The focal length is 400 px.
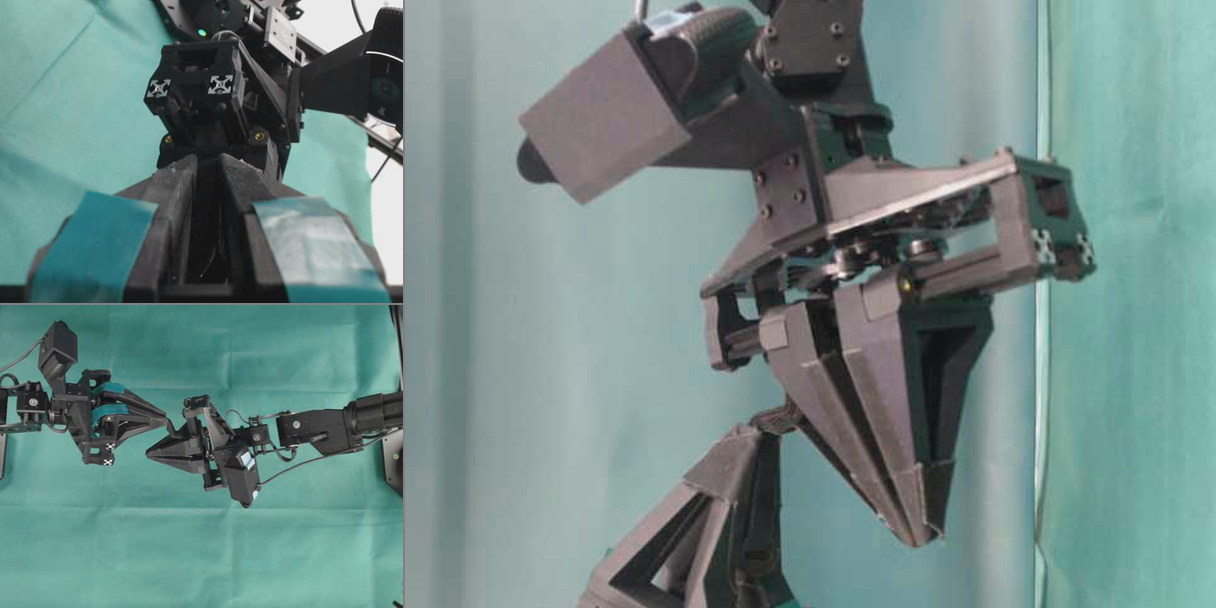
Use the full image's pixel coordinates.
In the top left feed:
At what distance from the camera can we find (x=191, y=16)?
59.9cm

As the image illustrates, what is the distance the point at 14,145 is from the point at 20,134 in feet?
0.050

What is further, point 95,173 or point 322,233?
point 95,173

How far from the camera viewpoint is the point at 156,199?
0.101 m

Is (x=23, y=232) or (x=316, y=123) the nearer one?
(x=23, y=232)

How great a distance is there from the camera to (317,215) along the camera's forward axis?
86 millimetres

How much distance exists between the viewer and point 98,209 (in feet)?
0.287

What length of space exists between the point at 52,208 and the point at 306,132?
0.467 m

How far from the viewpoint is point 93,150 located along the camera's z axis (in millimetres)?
440

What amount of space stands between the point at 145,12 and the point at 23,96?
237 mm

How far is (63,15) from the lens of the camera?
20.03 inches

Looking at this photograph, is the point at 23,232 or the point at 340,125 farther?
the point at 340,125

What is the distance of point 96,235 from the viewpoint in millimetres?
79

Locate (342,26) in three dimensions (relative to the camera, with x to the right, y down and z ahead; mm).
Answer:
(394, -326, 1068)

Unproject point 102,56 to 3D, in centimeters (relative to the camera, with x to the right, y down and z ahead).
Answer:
(-12.1, -12.1, 52.7)

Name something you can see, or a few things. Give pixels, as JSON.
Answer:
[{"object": "Velcro", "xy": [211, 230]}]

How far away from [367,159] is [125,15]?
1.675 feet

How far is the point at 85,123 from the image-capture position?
46.0cm
